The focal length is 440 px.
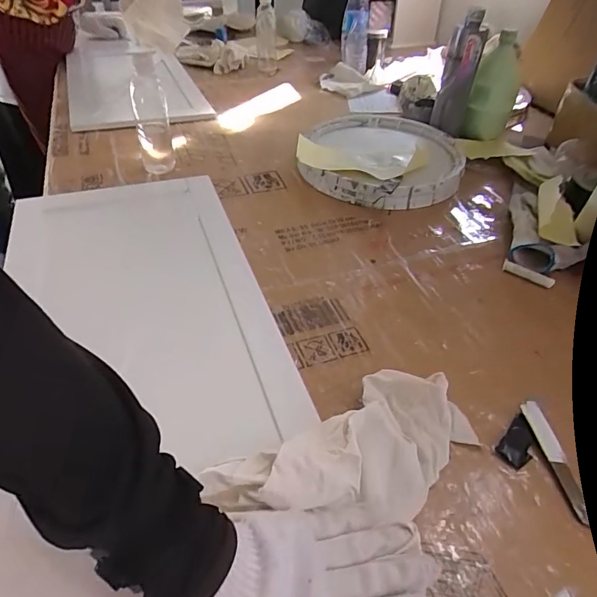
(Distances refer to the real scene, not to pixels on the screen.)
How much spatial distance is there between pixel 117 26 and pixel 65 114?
0.583 m

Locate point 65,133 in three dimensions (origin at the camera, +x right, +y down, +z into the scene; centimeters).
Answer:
(-47.6, -33.6, 90.4)

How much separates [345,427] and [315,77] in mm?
1117

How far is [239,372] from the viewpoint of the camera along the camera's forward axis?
1.919 feet

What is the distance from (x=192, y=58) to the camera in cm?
122.6

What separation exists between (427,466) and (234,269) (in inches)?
13.23

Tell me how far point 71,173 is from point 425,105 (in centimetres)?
69.3

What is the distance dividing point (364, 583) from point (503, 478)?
6.75 inches

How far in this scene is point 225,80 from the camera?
1.212 m

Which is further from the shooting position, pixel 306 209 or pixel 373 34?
pixel 373 34

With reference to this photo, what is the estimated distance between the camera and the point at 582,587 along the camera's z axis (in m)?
0.333

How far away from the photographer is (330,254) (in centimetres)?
62.8

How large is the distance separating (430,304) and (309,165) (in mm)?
326

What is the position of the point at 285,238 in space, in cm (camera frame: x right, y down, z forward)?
(-1.9, -8.8, 65.0)

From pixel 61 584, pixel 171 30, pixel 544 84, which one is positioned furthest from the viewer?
pixel 544 84

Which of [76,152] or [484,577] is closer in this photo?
[484,577]

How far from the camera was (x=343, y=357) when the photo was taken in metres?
0.496

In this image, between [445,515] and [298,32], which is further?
[298,32]

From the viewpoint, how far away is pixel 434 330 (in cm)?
52.4

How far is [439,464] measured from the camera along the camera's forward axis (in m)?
0.394

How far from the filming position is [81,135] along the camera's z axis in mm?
908

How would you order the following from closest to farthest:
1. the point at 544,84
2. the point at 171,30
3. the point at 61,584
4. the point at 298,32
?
1. the point at 61,584
2. the point at 171,30
3. the point at 544,84
4. the point at 298,32

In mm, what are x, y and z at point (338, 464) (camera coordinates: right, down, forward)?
(32, 133, 355)
